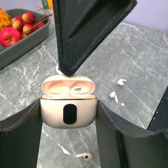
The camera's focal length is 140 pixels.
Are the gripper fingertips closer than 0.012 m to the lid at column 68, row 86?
no
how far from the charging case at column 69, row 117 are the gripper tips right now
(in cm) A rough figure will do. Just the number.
3
